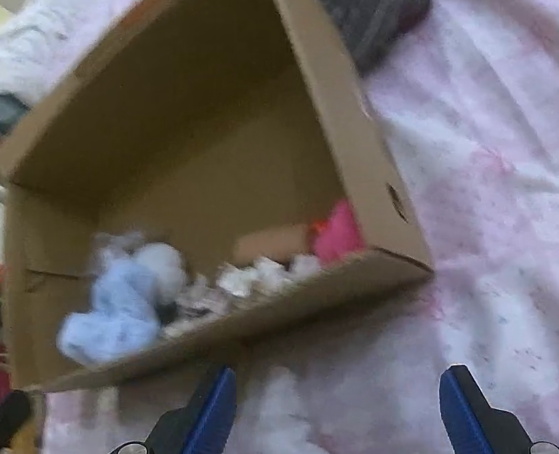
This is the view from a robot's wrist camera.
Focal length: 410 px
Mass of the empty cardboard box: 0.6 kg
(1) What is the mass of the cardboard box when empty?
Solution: 0.6 kg
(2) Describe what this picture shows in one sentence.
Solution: A tilted open cardboard box holding a light blue soft item, something bright pink and other small things sits on white and pink patterned fabric, with blue-edged gripper fingers at the bottom of the view.
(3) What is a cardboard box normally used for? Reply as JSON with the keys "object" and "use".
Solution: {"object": "cardboard box", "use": "storing or carrying things"}
(4) 7 cm — is the surface at [368, 378] closer than that to the camera?
Solution: No.
(5) I need to know which is nearer the camera, the pink toy located at [341, 231] or the light blue plush toy located at [118, 308].
Solution: pink toy
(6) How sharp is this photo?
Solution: It is rather blurry, with soft detail throughout.
